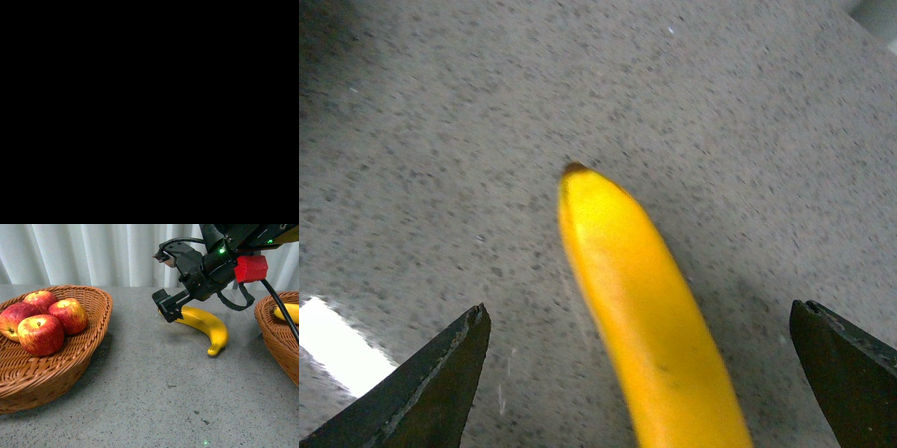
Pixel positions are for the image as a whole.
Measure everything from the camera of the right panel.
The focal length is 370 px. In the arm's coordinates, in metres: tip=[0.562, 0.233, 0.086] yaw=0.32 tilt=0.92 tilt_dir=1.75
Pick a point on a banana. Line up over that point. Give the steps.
Banana: pixel (626, 281)
Where the gripper would land: (617, 318)
Gap right in the image ≈ 0.003 m
Gap up in the image ≈ 0.012 m
Image right, in the arm's axes = (cos(yaw), sin(yaw)) = (cos(0.32), sin(0.32)) = (0.949, 0.315)
Image up, in the arm's axes = (-sin(yaw), cos(yaw)) = (-0.315, 0.949)
Move = gap right * image right + gap up * image up = 0.003 * (0.949, 0.315) + 0.012 * (-0.315, 0.949) = (-0.001, 0.012) m
Target = tip + move = (0.562, 0.233) + (-0.001, 0.012) = (0.561, 0.245) m
Length of the move = sqrt((-0.001)^2 + 0.012^2) = 0.012 m
Lined up already (within 0.02 m)? 0.012 < 0.02, so yes
